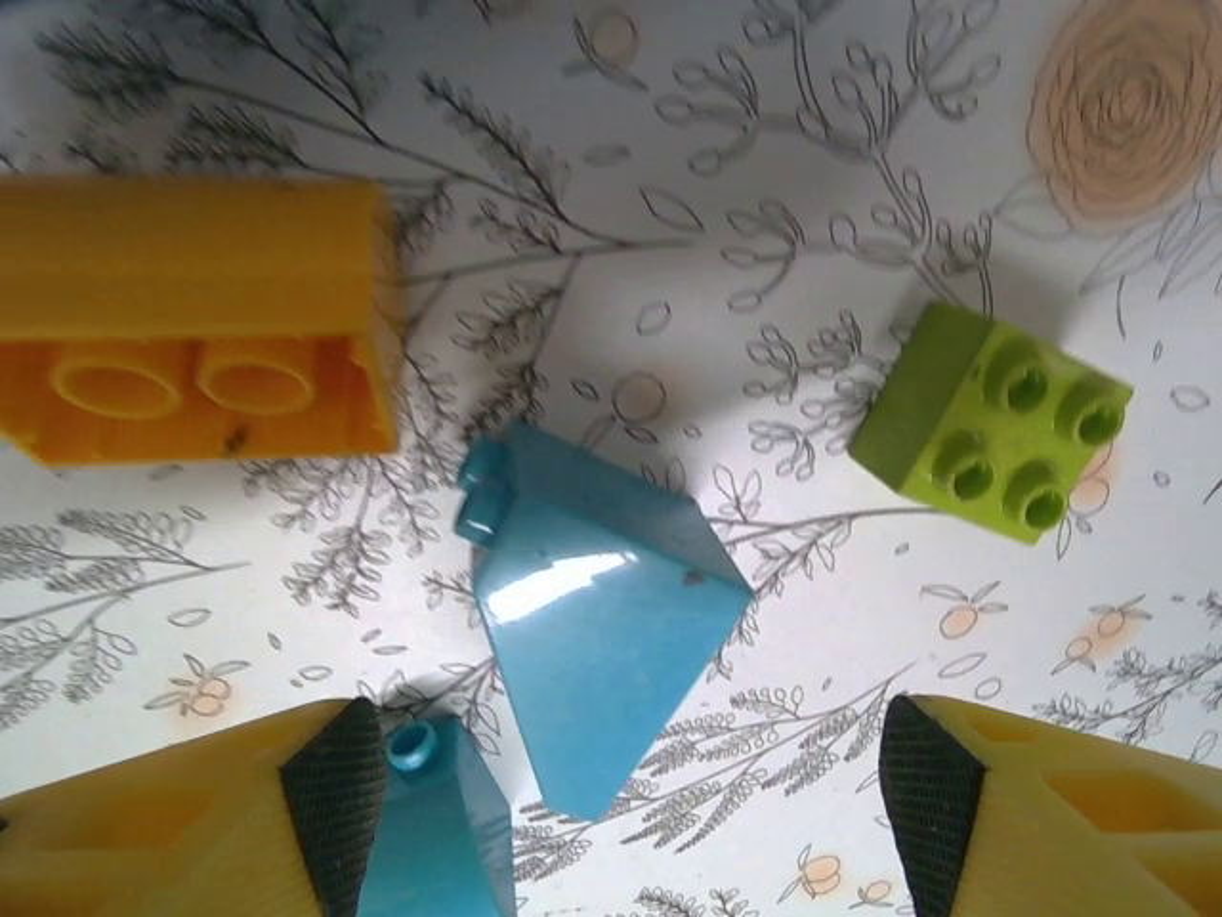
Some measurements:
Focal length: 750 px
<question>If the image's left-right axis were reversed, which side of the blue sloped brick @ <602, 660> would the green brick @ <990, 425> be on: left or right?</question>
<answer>left</answer>
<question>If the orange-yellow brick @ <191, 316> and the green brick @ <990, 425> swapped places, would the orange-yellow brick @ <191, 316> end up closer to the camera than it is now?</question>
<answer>no</answer>
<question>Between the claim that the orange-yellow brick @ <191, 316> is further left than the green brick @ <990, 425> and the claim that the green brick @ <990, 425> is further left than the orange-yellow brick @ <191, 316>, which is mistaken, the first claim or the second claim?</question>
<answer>the second claim</answer>
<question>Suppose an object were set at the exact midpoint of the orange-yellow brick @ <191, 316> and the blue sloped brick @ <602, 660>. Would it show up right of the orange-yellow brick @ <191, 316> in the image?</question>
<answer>yes</answer>
